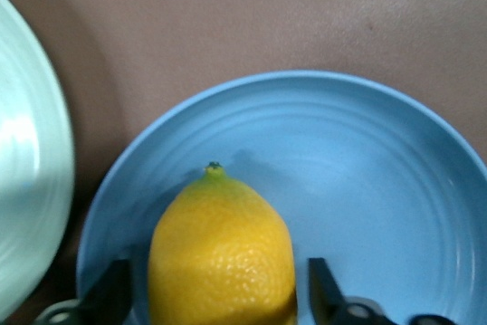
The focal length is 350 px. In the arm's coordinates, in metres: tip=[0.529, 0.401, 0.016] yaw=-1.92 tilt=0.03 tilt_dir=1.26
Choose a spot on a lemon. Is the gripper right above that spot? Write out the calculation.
Lemon: at (221, 269)
Where the gripper would land: (219, 267)
Error right in the picture ≈ 0.005 m
Error up in the picture ≈ 0.022 m
Picture right, in the arm's axes = (cos(yaw), sin(yaw)) = (cos(-1.92), sin(-1.92)) = (-0.342, -0.940)
Picture up, in the arm's axes = (-sin(yaw), cos(yaw)) = (0.940, -0.342)
Move = error right × picture right + error up × picture up = 0.005 × (-0.342, -0.940) + 0.022 × (0.940, -0.342) = (0.019, -0.012) m
Target = tip + move = (0.529, 0.401) + (0.019, -0.012) = (0.548, 0.389) m
Distance to move = √(0.019² + (-0.012)²) = 0.022 m
Lined up (within 0.02 m)? 0.022 ≥ 0.02, so no
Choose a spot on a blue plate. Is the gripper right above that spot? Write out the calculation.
Blue plate: at (380, 192)
Where the gripper would land: (219, 267)
Error right in the picture ≈ 0.075 m
Error up in the picture ≈ 0.035 m
Picture right, in the arm's axes = (cos(yaw), sin(yaw)) = (cos(-1.92), sin(-1.92)) = (-0.342, -0.940)
Picture up, in the arm's axes = (-sin(yaw), cos(yaw)) = (0.940, -0.342)
Move = error right × picture right + error up × picture up = 0.075 × (-0.342, -0.940) + 0.035 × (0.940, -0.342) = (0.007, -0.082) m
Target = tip + move = (0.529, 0.401) + (0.007, -0.082) = (0.536, 0.319) m
Distance to move = √(0.007² + (-0.082)²) = 0.082 m
Lined up (within 0.02 m)? 0.082 ≥ 0.02, so no
